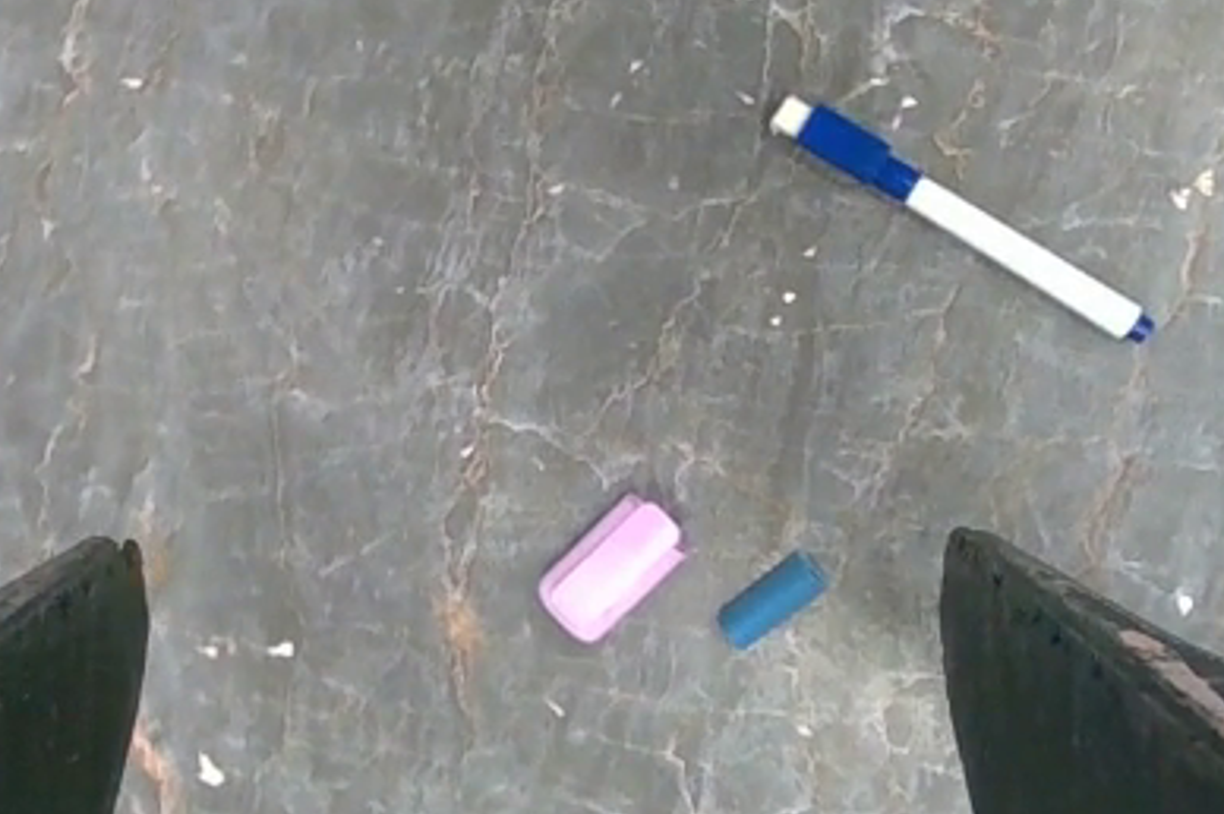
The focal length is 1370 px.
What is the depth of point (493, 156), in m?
0.391
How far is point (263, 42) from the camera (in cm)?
40.4
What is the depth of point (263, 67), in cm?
40.4
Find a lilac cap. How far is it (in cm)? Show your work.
Location: (619, 560)
Edge pixels: (559, 622), (666, 515)
Apparent size = √((666 − 559)² + (622 − 515)²) = 151 px
True size ≈ 4.2 cm
Depth = focal length × true size ÷ apparent size = 1370 × 4.2 ÷ 151 = 38.1 cm
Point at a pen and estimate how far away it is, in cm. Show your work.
Location: (834, 140)
Edge pixels: (779, 105), (1151, 331)
Apparent size = √((1151 − 779)² + (331 − 105)²) = 435 px
True size ≈ 11.3 cm
Depth = focal length × true size ÷ apparent size = 1370 × 11.3 ÷ 435 = 35.6 cm
